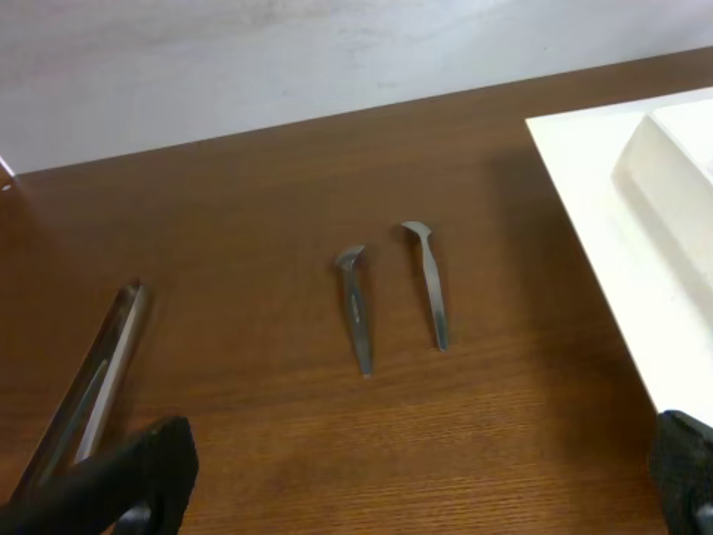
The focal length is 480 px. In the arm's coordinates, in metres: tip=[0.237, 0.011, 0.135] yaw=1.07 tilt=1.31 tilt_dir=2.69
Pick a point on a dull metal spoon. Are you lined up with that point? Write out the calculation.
Dull metal spoon: pixel (346, 259)
Going straight down, the gripper lands: below the picture
Gap right in the picture: about -0.086 m
Gap up in the picture: about 0.237 m
Picture right, in the arm's axes = (cos(yaw), sin(yaw)) = (cos(1.07), sin(1.07)) = (0.480, 0.877)
Picture up, in the arm's axes = (-sin(yaw), cos(yaw)) = (-0.877, 0.480)
Move = gap right * picture right + gap up * picture up = -0.086 * (0.480, 0.877) + 0.237 * (-0.877, 0.480) = (-0.249, 0.038) m
Target = tip + move = (0.237, 0.011) + (-0.249, 0.038) = (-0.012, 0.049) m
Length of the move = sqrt((-0.249)^2 + 0.038^2) = 0.252 m
Lined up (within 0.02 m)? 0.252 >= 0.02, so no
